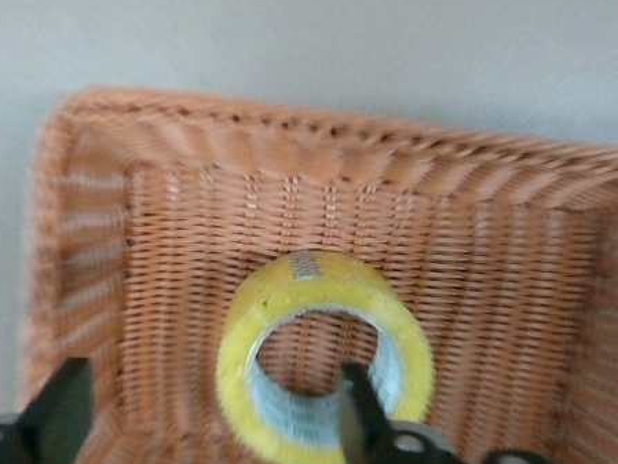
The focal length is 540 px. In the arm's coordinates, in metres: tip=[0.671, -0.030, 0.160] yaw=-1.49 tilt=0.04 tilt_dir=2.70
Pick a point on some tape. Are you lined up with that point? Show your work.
Tape: pixel (288, 427)
Spot straight below the gripper: (236, 271)
Offset right in the picture ~ 0.029 m
Offset up in the picture ~ -0.079 m
Picture right, in the arm's axes = (cos(yaw), sin(yaw)) = (cos(-1.49), sin(-1.49)) = (0.081, -0.997)
Picture up, in the arm's axes = (-sin(yaw), cos(yaw)) = (0.997, 0.081)
Move = offset right * picture right + offset up * picture up = 0.029 * (0.081, -0.997) + (-0.079) * (0.997, 0.081) = (-0.076, -0.035) m
New position = tip + move = (0.671, -0.030) + (-0.076, -0.035) = (0.595, -0.065) m
Distance to move = sqrt((-0.076)**2 + (-0.035)**2) = 0.084 m
Lined up (within 0.02 m)? 0.084 >= 0.02, so no
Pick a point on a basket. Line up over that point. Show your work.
Basket: pixel (533, 254)
Spot straight below the gripper: (236, 271)
Offset right in the picture ~ 0.175 m
Offset up in the picture ~ 0.008 m
Picture right, in the arm's axes = (cos(yaw), sin(yaw)) = (cos(-1.49), sin(-1.49)) = (0.081, -0.997)
Picture up, in the arm's axes = (-sin(yaw), cos(yaw)) = (0.997, 0.081)
Move = offset right * picture right + offset up * picture up = 0.175 * (0.081, -0.997) + 0.008 * (0.997, 0.081) = (0.022, -0.174) m
New position = tip + move = (0.671, -0.030) + (0.022, -0.174) = (0.693, -0.204) m
Distance to move = sqrt(0.022**2 + (-0.174)**2) = 0.175 m
Lined up before moving (within 0.02 m)? 0.175 >= 0.02, so no
